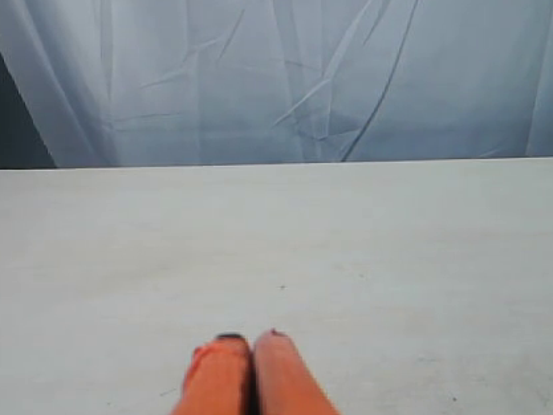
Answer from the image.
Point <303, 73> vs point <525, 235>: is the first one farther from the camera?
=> yes
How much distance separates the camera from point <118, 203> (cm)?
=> The range from the camera to point <118, 203> is 61.3 centimetres.
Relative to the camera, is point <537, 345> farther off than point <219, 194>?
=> no
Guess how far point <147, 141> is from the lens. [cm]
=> The depth at point <147, 141> is 77.3 centimetres.
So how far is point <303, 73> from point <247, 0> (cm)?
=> Taking depth into account, point <303, 73> and point <247, 0> are 10.3 centimetres apart.
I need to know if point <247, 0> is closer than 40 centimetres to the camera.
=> no
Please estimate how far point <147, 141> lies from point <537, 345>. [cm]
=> Point <147, 141> and point <537, 345> are 49.3 centimetres apart.
